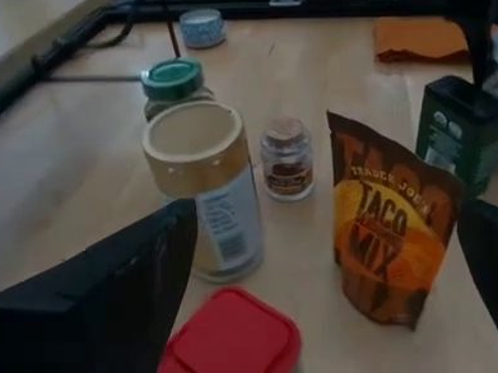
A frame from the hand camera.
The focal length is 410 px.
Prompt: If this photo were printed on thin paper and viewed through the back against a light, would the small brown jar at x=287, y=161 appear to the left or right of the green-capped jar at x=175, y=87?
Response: Left.

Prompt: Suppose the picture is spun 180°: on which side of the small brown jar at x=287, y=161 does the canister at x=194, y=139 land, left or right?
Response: Right.

